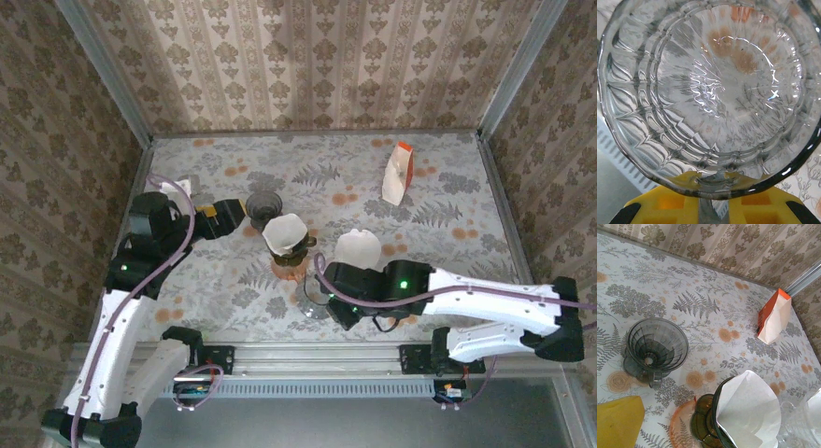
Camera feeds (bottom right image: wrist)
<question>In tool terms, how much left/right and up/down until the tool tip points at the dark green dripper @ x=704, y=422 in inches? Use signs: + is right and up.</question>
<answer>-1.7, -6.8</answer>
<question>How much up-down offset separates the white coffee filter @ x=748, y=408 from the TCP's approach line in the tool frame in inches? Use signs: + is up.</question>
<answer>-6.0</answer>
<question>What left-right shift would put the TCP in line with the empty grey dripper @ x=656, y=346 in inches? Count right as positive.</question>
<answer>-5.9</answer>
